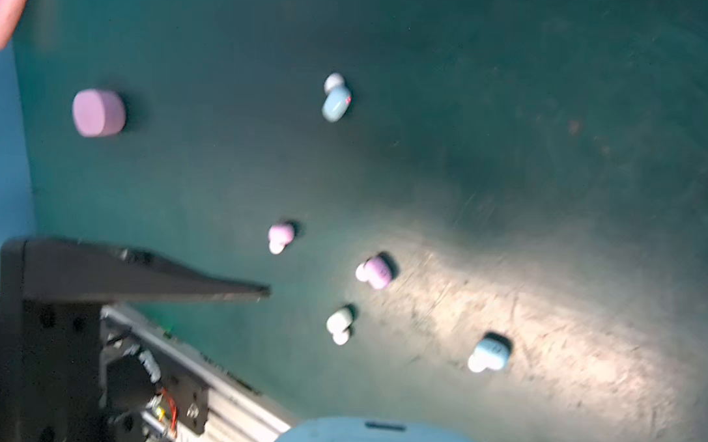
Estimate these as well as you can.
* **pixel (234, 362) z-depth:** 17.4 inches
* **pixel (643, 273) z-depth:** 9.1 inches
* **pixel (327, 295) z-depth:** 14.1 inches
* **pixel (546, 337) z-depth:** 10.5 inches
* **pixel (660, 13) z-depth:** 8.3 inches
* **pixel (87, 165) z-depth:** 20.8 inches
